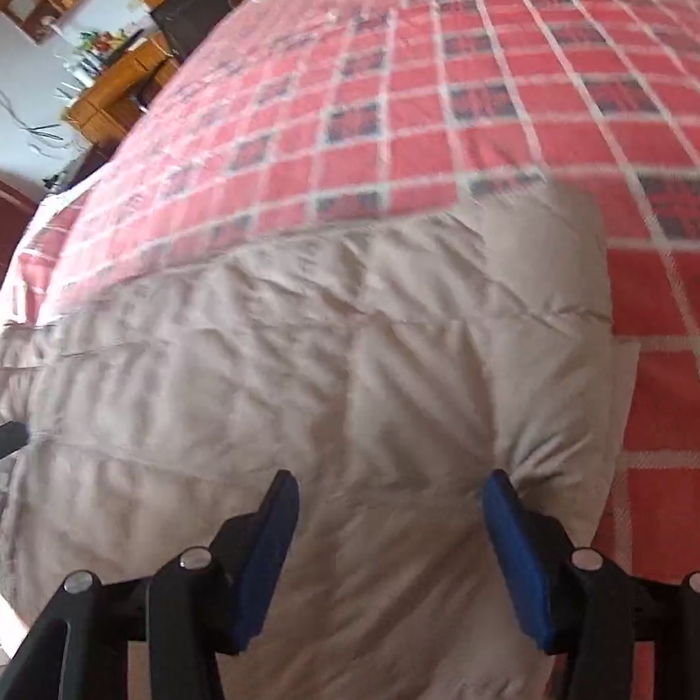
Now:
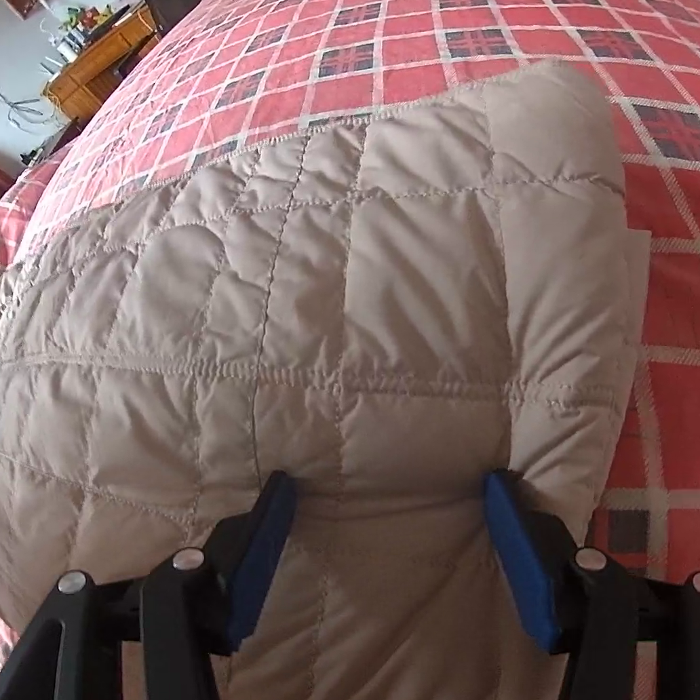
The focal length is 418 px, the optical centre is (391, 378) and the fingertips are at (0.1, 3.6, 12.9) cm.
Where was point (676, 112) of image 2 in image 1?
[682, 180]
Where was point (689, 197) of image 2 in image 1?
[688, 284]
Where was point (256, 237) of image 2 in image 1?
[269, 355]
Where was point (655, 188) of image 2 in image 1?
[654, 277]
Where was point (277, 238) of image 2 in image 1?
[288, 358]
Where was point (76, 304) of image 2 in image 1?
[113, 398]
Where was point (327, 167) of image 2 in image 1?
[333, 284]
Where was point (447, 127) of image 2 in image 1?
[446, 251]
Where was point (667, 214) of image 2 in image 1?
[663, 308]
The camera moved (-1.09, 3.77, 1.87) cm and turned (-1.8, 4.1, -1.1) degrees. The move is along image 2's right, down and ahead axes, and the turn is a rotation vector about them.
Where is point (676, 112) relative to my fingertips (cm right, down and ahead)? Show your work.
In image 1: (682, 180)
Lens distortion: too large to triangulate
Depth: about 15.5 cm
Right of the camera: about 15.9 cm
Down from the camera: about -14.8 cm
Offset = (right, down, depth) - fingertips = (15.9, -14.8, 15.5) - (0.1, 3.6, 12.9) = (15.8, -18.4, 2.6) cm
Would the fingertips close on that exact spot? no
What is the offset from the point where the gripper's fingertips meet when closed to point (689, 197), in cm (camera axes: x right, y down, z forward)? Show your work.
In image 1: (688, 284)
Lens distortion: too large to triangulate
Depth: about 14.1 cm
Right of the camera: about 13.7 cm
Down from the camera: about -8.3 cm
Offset = (right, down, depth) - fingertips = (13.7, -8.3, 14.1) - (0.1, 3.6, 12.9) = (13.6, -11.9, 1.2) cm
Would the fingertips close on that exact spot? no
